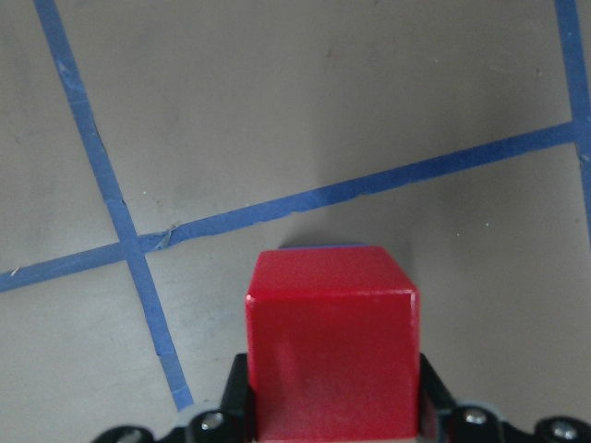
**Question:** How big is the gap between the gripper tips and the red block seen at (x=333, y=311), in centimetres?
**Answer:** About 5 cm

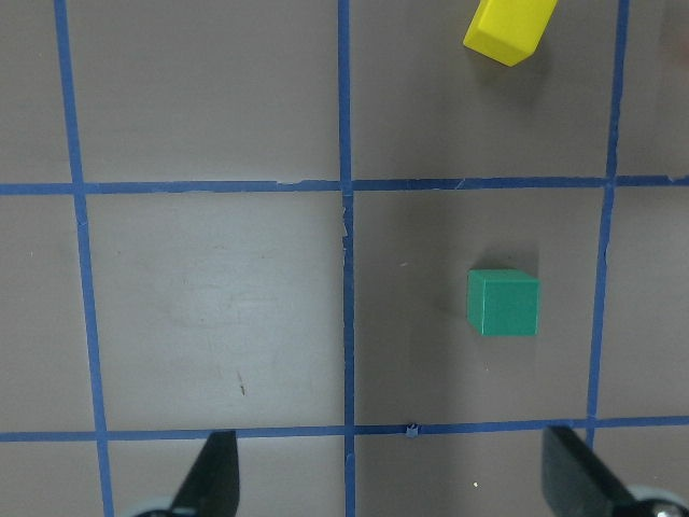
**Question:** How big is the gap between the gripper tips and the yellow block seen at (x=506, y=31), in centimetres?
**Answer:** About 34 cm

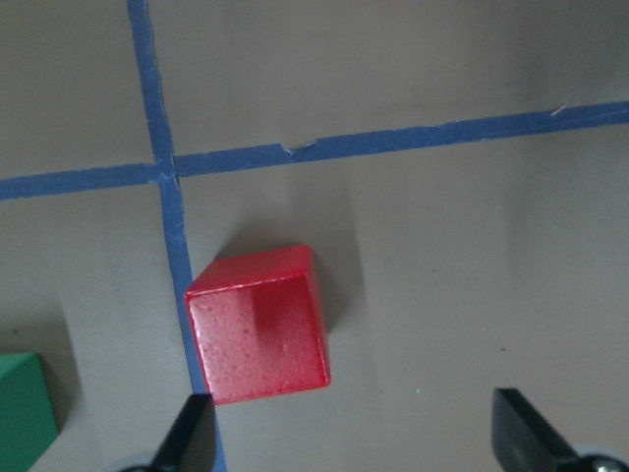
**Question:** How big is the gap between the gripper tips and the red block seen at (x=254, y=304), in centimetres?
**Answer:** About 5 cm

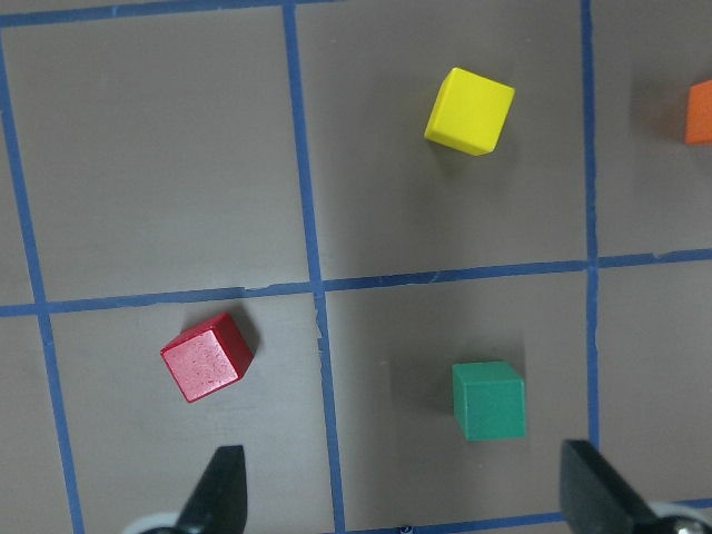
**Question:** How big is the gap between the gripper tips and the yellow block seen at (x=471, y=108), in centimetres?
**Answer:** About 26 cm

